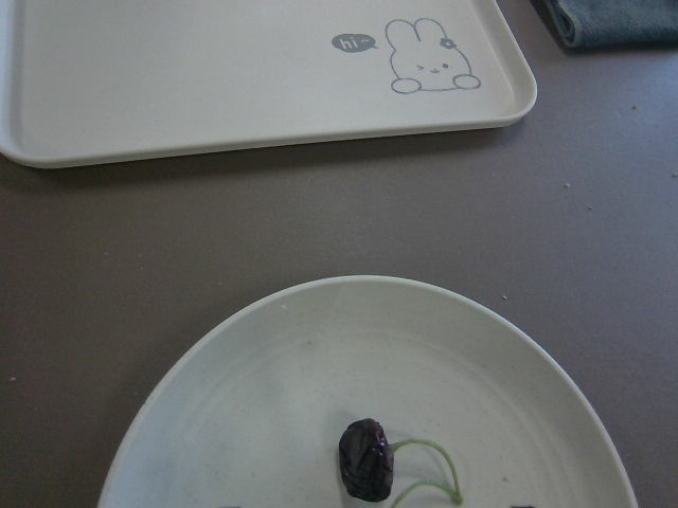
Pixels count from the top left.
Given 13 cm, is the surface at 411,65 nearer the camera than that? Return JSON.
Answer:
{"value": false}
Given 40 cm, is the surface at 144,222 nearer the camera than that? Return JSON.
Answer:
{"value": true}
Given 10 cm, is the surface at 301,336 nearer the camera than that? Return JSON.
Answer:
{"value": false}
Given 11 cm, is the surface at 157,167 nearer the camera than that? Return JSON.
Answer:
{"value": false}
